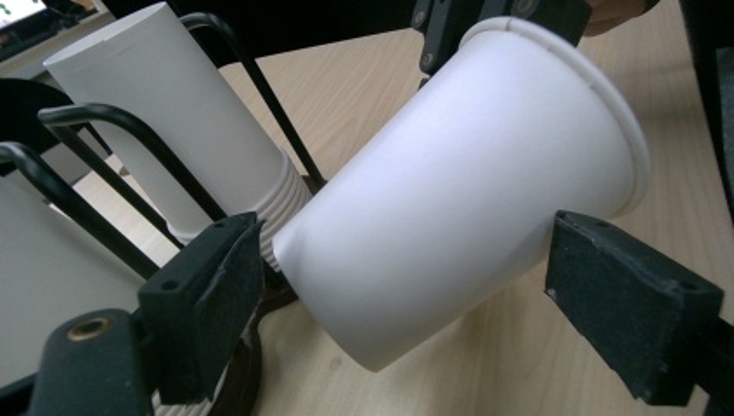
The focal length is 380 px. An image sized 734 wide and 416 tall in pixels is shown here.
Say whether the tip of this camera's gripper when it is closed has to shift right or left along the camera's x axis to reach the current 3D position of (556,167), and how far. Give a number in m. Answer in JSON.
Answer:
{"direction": "right", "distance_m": 0.038}

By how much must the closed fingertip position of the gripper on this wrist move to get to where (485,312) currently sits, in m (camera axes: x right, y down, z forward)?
(0.044, 0.040, 0.057)

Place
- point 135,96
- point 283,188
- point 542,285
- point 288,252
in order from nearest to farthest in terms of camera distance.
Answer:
point 288,252, point 135,96, point 542,285, point 283,188

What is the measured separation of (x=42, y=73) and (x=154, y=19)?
60.05 inches

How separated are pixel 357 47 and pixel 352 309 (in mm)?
431

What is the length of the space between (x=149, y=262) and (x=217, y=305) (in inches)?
3.46

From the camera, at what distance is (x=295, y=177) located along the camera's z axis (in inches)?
8.47

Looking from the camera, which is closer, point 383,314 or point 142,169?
point 383,314

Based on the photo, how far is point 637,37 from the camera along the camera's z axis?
0.285 m

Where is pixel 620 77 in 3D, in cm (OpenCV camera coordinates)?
(17.6, -9.1, 25.9)

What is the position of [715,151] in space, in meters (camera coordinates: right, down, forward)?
(0.182, -0.030, 0.195)

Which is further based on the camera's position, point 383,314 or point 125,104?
point 125,104

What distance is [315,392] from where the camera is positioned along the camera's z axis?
6.67 inches

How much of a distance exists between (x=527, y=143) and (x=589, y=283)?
0.036 m

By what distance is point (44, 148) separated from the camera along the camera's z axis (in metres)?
0.828

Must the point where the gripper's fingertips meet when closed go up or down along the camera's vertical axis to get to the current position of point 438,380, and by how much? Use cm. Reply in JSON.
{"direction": "down", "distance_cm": 6.4}

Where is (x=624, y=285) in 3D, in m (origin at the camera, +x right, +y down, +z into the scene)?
(0.046, 0.014, 0.068)

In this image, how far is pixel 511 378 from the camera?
14.8 centimetres

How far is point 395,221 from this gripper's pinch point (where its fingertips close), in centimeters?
1.7

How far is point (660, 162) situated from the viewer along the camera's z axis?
0.198m

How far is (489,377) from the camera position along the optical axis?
151mm

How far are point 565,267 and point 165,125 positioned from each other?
15.5cm

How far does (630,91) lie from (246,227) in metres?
0.267

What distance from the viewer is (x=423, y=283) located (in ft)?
0.325

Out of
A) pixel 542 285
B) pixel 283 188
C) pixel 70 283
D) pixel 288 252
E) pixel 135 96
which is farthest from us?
pixel 283 188

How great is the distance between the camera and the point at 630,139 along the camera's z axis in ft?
0.307

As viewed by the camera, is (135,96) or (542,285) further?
(542,285)
